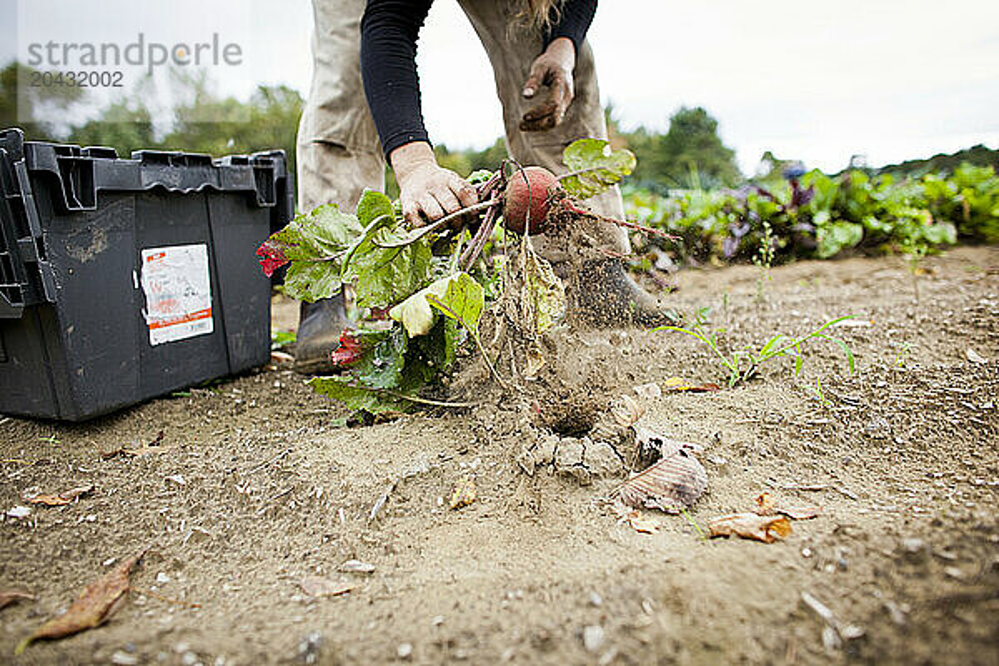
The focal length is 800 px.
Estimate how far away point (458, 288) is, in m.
0.752
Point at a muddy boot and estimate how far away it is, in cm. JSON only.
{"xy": [616, 298], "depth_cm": 100.8}
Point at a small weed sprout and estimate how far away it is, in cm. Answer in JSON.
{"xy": [766, 352], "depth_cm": 93.9}
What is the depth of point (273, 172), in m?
1.125
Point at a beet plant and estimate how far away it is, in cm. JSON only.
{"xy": [437, 272], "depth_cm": 89.8}
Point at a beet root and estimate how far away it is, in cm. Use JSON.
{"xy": [528, 198], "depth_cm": 79.0}
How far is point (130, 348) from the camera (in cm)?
93.7
